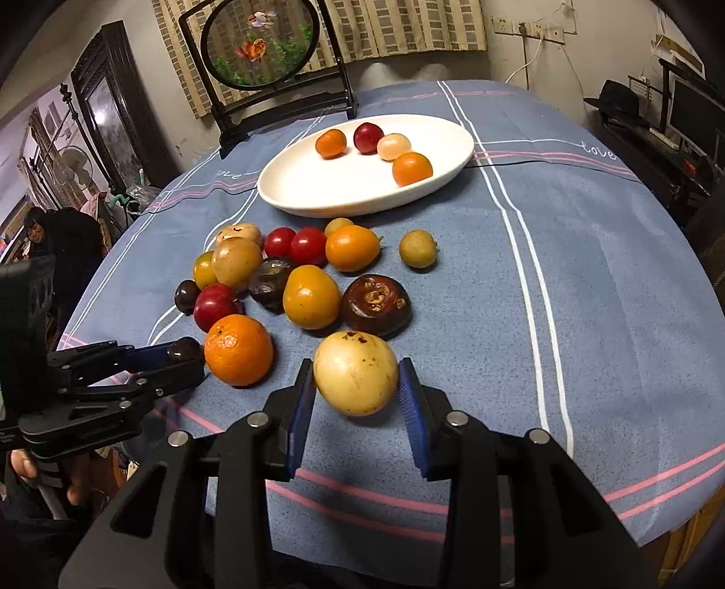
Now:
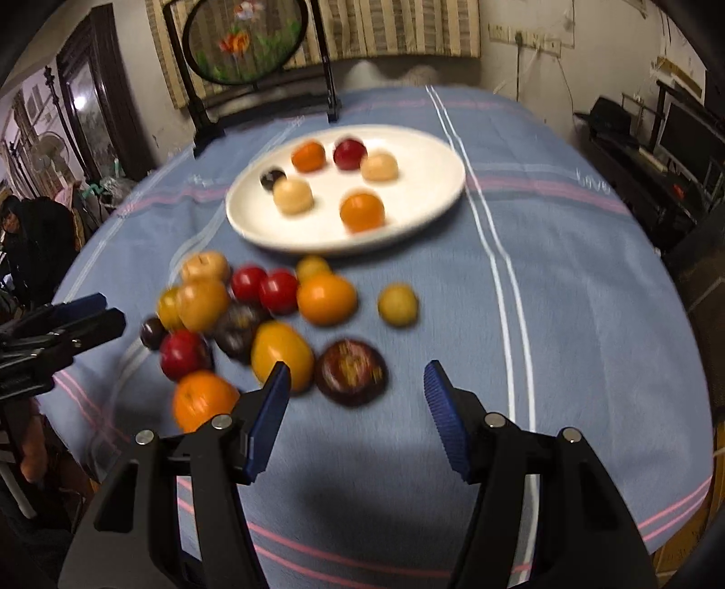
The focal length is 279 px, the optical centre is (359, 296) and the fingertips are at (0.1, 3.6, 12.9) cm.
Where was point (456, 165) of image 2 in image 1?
[467, 139]
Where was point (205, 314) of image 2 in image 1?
[239, 269]
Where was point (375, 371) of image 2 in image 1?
[399, 300]
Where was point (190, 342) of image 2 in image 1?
[224, 293]
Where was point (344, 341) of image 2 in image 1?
[368, 276]
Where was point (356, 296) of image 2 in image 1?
[379, 244]
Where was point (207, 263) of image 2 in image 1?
[241, 230]
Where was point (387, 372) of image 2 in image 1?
[409, 303]
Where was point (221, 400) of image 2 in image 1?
[251, 334]
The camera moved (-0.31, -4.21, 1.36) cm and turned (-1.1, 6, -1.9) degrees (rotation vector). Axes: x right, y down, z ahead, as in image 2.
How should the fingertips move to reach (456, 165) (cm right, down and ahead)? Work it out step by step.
Match in image 1: (467, 139)
Lens distortion: too large to triangulate
Depth: about 25.3 cm
Right of the camera: about 10.1 cm
Down from the camera: about -13.6 cm
Offset = (right, down, depth) - fingertips = (10.1, -13.6, 25.3) - (0.1, 3.6, 12.9) = (10.0, -17.2, 12.4) cm
Between the fingers? no
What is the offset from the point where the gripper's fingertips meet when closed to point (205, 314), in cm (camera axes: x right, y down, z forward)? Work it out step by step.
Match in image 1: (239, 269)
Lens distortion: too large to triangulate
Depth: about 18.1 cm
Right of the camera: about -11.1 cm
Down from the camera: about 1.3 cm
Offset = (right, down, depth) - fingertips = (-11.1, 1.3, 18.1) - (0.1, 3.6, 12.9) = (-11.2, -2.3, 5.2) cm
Between the fingers? no
